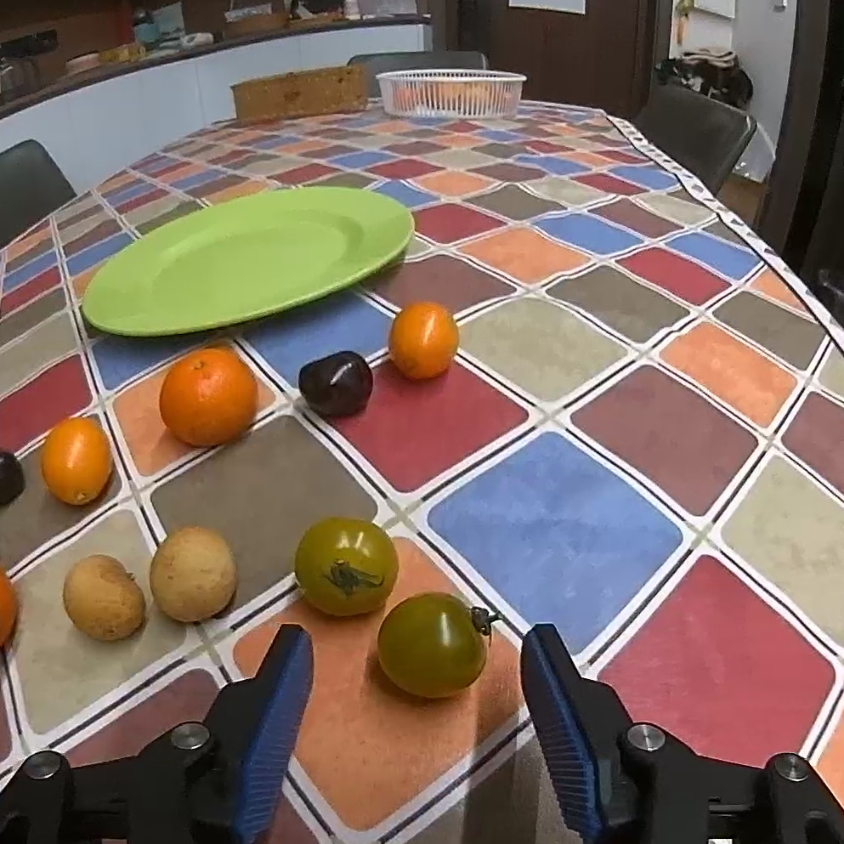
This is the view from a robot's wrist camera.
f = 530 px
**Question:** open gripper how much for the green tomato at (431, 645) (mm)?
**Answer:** Around 29 mm, I'd say.

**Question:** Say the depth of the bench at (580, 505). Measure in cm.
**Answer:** About 17.9 cm from the camera.

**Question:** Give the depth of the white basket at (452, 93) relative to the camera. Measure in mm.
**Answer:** Roughly 675 mm from the viewpoint.

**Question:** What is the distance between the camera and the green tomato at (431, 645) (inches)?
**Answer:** It's about 5.0 in away.

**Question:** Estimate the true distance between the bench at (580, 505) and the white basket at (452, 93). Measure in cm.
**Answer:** Looks like 82.8 cm.

